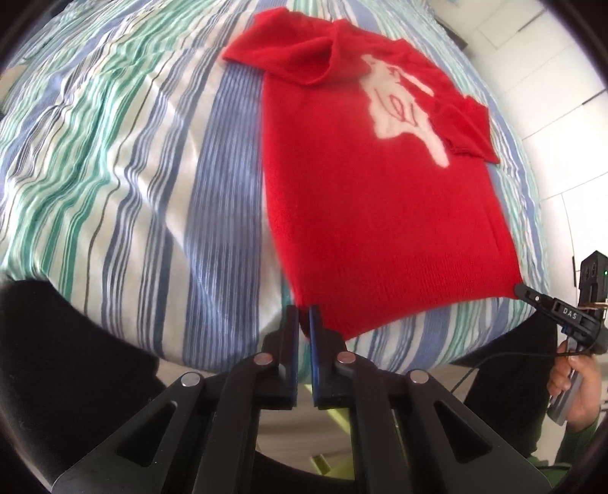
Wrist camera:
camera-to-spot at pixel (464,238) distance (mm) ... 219
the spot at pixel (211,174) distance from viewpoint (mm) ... 160
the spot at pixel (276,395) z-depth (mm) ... 65
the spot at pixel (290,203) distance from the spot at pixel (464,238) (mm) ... 201
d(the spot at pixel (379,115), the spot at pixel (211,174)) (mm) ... 188
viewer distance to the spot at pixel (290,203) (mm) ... 165
